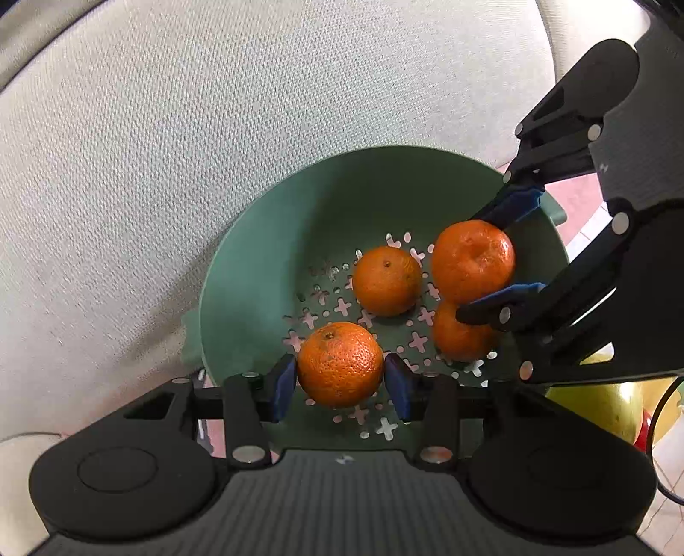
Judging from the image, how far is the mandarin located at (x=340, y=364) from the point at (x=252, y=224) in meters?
About 0.116 m, straight-line.
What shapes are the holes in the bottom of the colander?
The holes are shaped like small crosses and round dots.
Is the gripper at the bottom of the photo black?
Yes, the gripper at the bottom is black.
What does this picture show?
Two black grippers are reaching into a green colander with small orange citrus fruits, next to a pale fabric surface.
